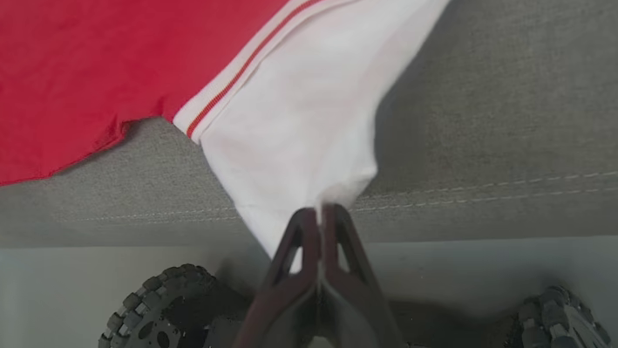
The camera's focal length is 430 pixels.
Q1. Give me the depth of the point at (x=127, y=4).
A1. 9.1 in

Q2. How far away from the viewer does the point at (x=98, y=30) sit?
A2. 9.7 in

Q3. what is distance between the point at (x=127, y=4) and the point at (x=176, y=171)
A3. 3.7 in

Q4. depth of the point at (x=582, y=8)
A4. 5.3 in

